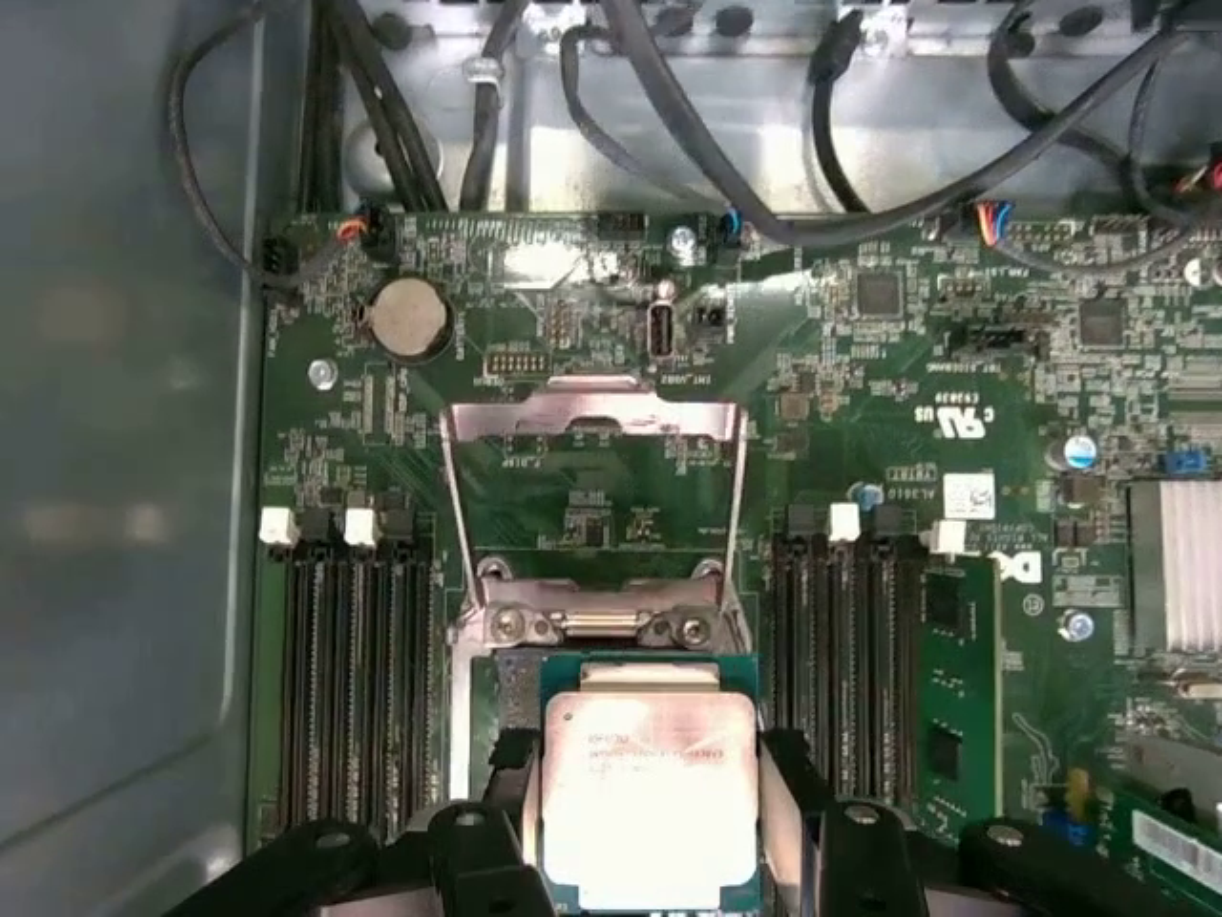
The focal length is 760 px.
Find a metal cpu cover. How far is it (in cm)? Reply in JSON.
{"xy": [652, 778], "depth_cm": 15.2}
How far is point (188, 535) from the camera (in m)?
0.17
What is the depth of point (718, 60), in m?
0.22
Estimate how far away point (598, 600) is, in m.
0.19
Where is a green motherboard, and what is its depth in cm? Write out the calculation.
Location: (936, 488)
Edge pixels: (264, 537), (1159, 572)
Size in the image = √((1159 − 264)² + (572 − 537)²) = 896 px
Actual size ≈ 21.7 cm
Depth = focal length × actual size ÷ size in the image = 760 × 21.7 ÷ 896 = 18.4 cm
